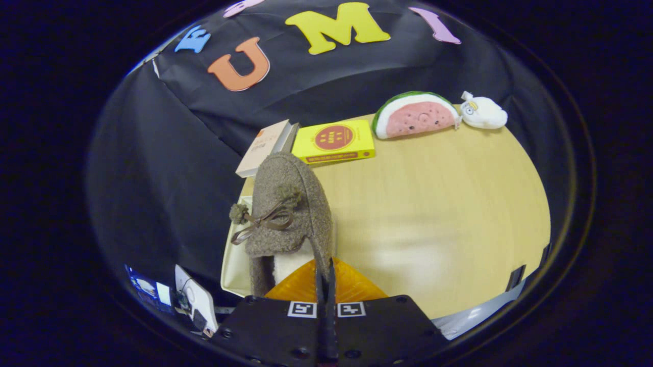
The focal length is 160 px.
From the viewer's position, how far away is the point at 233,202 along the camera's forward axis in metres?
0.942

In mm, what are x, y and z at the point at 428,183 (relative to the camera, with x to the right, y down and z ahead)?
(251, -8, 370)

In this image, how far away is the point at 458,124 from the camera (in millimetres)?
398

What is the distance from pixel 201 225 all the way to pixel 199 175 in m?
0.336

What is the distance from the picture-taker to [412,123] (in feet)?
1.375

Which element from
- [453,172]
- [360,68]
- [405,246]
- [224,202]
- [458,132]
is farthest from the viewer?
[224,202]

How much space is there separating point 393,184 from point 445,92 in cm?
67.0

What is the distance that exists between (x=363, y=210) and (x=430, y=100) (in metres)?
0.437

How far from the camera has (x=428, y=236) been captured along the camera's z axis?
29.7cm

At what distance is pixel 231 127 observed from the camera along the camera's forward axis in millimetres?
791

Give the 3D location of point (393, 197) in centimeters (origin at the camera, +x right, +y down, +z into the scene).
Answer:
(15.5, 3.2, 38.8)

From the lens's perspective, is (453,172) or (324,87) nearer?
(453,172)

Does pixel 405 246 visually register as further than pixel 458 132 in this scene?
No

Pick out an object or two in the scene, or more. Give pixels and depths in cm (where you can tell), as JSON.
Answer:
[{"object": "tabletop", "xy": [433, 204], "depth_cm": 33.5}, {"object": "cream storage box", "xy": [234, 265], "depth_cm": 26.7}, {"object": "brown fleece shoe", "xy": [288, 209]}]

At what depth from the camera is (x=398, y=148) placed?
472 millimetres

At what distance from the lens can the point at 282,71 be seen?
541 mm

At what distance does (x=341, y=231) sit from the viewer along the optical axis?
1.257 feet

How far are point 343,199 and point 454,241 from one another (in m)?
0.312
